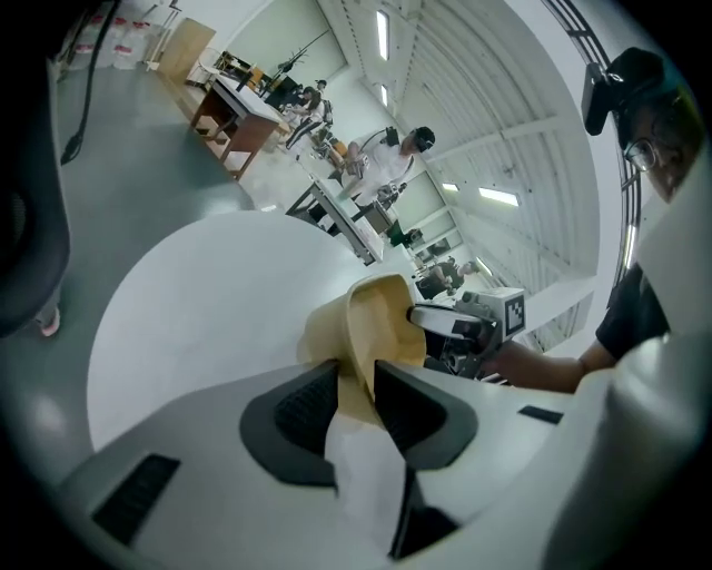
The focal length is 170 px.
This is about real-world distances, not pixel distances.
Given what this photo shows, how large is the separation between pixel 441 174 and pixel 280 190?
4891mm

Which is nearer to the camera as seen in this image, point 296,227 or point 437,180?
point 296,227

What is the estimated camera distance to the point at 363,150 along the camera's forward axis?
3.668 feet

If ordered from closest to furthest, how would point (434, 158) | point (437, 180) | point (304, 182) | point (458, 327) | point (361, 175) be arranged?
point (458, 327)
point (361, 175)
point (304, 182)
point (434, 158)
point (437, 180)

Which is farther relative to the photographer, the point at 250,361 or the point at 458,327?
the point at 458,327

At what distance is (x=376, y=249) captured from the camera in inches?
46.60

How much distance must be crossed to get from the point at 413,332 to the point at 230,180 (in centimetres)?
149.7

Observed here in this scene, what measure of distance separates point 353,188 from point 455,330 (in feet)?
3.32

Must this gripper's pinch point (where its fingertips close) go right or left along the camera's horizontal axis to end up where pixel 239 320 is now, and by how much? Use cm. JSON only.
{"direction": "left", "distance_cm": 10.5}

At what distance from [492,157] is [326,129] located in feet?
9.71

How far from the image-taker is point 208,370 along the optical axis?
0.282 feet

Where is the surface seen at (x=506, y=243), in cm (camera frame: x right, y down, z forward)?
(339.8, -88.0, 299.7)

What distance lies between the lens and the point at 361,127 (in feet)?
13.90

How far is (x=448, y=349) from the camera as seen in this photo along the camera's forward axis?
22.5 centimetres

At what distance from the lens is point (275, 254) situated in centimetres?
18.9

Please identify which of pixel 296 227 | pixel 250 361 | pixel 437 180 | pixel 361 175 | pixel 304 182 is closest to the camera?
pixel 250 361

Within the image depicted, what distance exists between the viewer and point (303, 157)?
3.08 m

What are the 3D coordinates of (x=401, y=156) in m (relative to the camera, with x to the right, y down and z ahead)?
(0.363, -1.012, 1.144)

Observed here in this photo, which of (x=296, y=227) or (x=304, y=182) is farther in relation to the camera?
(x=304, y=182)

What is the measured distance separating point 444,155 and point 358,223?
383.9cm

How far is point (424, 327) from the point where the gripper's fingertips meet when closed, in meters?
0.12

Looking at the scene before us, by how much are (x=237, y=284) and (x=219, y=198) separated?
3.890ft

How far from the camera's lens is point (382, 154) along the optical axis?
3.674 ft

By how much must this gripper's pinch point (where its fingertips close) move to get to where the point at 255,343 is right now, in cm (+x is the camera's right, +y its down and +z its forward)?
(-9.3, -0.2, 1.6)

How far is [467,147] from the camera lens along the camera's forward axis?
6.913 ft

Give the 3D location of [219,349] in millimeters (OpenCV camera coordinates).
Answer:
(-100, 49, 99)

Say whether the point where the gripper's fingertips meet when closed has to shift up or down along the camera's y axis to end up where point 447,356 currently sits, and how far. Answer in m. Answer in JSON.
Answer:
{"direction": "down", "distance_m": 0.059}
